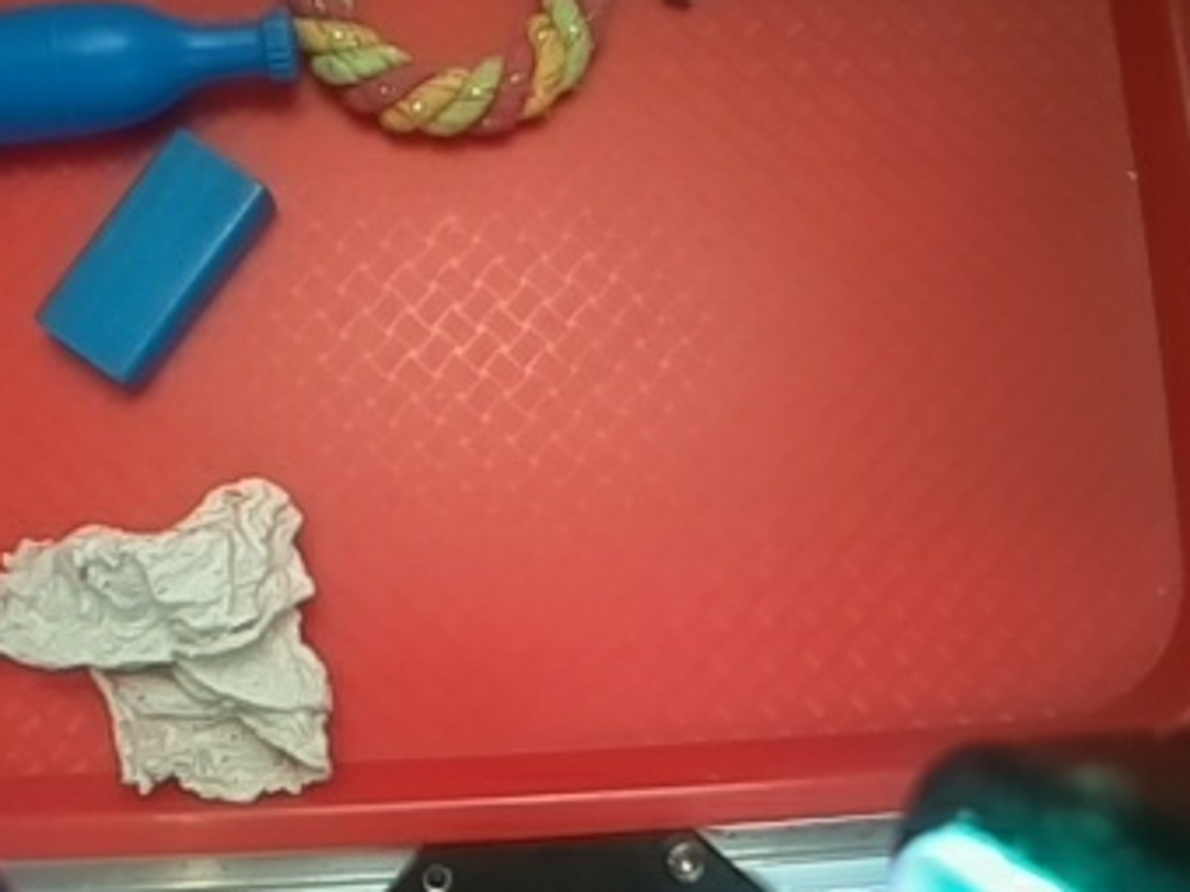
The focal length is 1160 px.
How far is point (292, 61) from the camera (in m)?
0.264
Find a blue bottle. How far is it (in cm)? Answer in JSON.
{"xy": [50, 68], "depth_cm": 25.9}
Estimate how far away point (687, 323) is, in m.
0.277
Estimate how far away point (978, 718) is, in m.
0.271
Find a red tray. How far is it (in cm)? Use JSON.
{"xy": [890, 425], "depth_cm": 27.7}
